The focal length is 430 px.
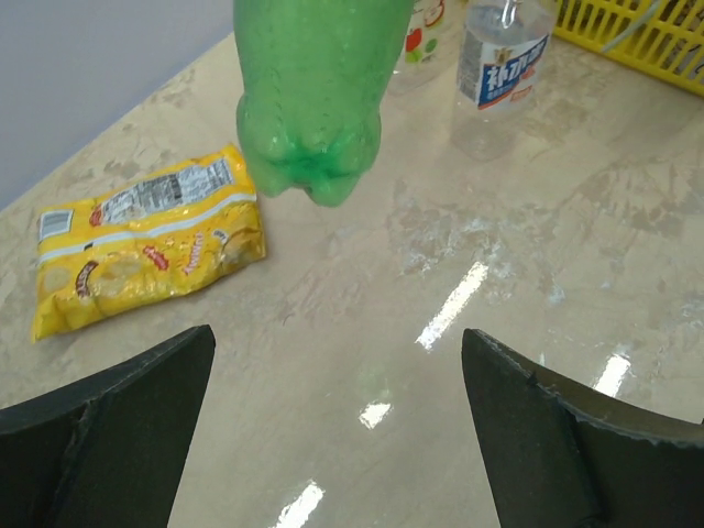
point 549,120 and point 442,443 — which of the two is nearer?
point 442,443

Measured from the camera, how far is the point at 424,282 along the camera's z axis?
412mm

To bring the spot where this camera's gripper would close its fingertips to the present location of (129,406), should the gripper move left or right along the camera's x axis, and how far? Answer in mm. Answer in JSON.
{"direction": "left", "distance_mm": 43}

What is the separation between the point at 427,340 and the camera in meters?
0.386

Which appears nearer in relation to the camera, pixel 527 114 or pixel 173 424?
pixel 173 424

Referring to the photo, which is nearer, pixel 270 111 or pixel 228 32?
pixel 270 111

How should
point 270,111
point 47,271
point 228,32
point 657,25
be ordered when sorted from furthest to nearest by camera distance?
point 228,32, point 657,25, point 47,271, point 270,111

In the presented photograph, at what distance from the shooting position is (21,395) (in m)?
0.397

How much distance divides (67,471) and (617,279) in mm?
434

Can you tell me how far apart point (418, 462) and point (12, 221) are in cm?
52.3

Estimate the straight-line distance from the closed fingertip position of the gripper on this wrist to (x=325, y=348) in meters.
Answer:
0.249

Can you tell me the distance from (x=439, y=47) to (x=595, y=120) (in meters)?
0.198

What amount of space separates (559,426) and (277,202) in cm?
42.5

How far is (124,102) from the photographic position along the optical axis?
1.837 feet

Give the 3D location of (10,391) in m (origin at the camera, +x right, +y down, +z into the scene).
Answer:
(-0.329, 0.117, 0.400)

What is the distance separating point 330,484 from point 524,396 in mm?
291

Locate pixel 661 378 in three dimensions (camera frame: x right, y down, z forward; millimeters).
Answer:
(252, 93, 352)

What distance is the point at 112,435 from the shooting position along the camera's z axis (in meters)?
0.088

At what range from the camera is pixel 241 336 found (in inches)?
15.91

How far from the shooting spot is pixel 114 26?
50.8 centimetres

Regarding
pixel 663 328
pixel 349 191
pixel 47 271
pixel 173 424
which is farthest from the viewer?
pixel 47 271

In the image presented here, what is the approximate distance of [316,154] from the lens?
0.148 metres

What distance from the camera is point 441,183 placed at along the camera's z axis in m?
0.464

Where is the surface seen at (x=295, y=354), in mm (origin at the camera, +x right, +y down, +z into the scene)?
(-58, 79, 391)

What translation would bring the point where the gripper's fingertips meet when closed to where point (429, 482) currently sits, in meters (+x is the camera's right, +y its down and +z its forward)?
(0.063, 0.144, 0.186)

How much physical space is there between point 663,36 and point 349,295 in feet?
1.436

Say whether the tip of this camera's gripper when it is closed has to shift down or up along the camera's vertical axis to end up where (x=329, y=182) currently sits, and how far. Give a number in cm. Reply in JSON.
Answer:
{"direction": "up", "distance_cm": 5.6}
